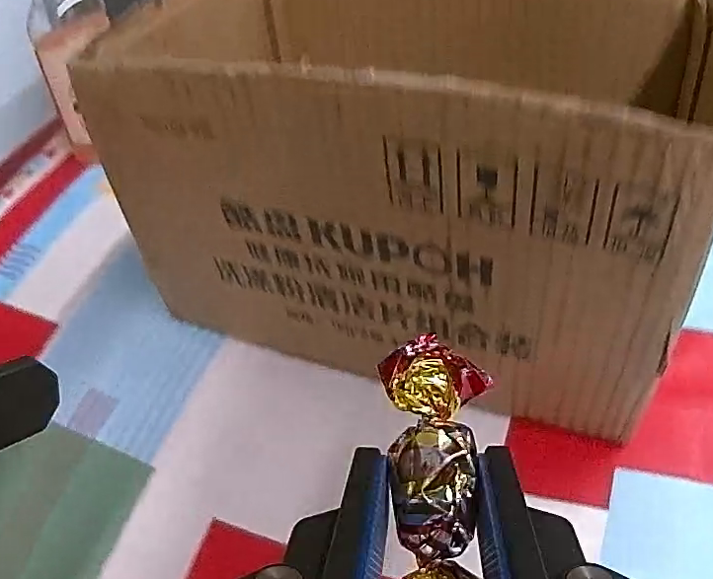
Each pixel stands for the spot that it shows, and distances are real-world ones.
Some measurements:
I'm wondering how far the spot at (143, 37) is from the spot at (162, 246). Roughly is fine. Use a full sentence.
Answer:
The segment joining the spot at (162, 246) and the spot at (143, 37) has a length of 0.09 m.
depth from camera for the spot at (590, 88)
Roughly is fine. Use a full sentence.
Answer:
From the look of it, the spot at (590, 88) is 0.27 m from the camera.
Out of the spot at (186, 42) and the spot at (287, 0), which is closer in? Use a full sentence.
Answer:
Of the spot at (186, 42) and the spot at (287, 0), the lower depth value goes to the spot at (186, 42).
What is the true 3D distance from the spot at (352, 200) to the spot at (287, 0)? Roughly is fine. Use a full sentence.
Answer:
The distance of the spot at (352, 200) from the spot at (287, 0) is about 0.18 m.
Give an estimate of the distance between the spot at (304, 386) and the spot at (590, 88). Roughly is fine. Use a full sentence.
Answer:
The real-world distance between the spot at (304, 386) and the spot at (590, 88) is approximately 0.20 m.
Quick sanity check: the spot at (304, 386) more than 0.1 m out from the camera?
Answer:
Yes
